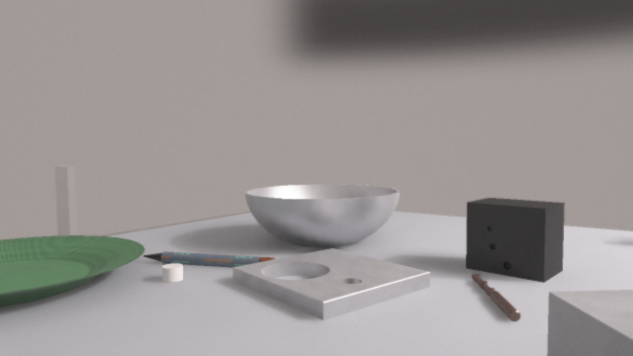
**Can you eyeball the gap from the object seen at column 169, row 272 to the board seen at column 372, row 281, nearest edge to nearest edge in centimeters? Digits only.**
4.0

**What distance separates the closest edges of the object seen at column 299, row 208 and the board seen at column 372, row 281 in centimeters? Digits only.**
2.4

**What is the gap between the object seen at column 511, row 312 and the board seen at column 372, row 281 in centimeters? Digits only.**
3.3

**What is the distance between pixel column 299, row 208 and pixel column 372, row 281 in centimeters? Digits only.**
13.3

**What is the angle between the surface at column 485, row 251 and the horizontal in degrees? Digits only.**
89

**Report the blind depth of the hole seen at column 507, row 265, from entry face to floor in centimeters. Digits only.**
0.4

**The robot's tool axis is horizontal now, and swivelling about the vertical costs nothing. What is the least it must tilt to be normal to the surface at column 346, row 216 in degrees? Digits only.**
23

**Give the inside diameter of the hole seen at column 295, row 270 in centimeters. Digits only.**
5.1

